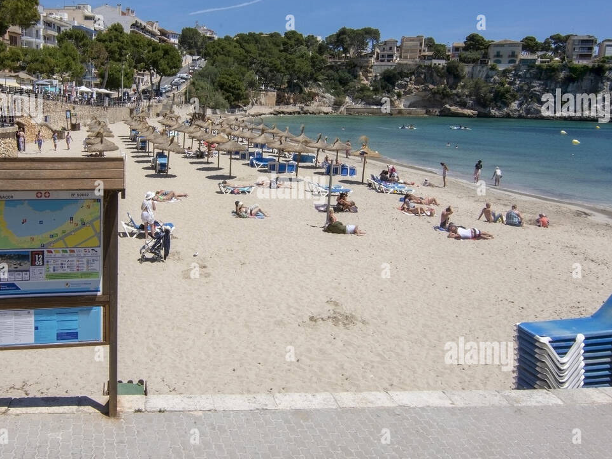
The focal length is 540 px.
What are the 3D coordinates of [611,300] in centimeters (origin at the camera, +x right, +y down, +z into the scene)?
(373, 87, 678)

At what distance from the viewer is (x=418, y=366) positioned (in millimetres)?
7460

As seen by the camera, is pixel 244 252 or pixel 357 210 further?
pixel 357 210

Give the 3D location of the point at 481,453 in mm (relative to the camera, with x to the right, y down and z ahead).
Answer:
(1290, 1647, 4076)

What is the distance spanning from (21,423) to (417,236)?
12.1 meters

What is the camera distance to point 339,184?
23.2 m

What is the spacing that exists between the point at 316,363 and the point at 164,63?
6882cm

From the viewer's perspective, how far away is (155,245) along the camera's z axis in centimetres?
1128

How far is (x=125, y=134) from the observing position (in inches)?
1603

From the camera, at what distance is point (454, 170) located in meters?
34.6

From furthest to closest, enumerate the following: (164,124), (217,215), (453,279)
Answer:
1. (164,124)
2. (217,215)
3. (453,279)

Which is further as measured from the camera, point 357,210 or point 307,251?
point 357,210

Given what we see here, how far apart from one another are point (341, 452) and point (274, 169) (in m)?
21.1

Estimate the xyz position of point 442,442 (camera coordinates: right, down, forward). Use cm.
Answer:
(103, 162, 419)

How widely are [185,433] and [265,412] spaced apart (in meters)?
0.69

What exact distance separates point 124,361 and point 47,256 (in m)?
3.24

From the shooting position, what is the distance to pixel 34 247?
413cm

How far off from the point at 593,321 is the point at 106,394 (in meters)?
5.55

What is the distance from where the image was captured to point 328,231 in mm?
14628

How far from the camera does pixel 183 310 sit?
29.0 ft

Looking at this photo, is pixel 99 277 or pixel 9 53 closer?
pixel 99 277

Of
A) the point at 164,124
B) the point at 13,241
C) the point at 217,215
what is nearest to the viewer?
the point at 13,241

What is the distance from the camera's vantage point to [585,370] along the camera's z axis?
5.97 metres
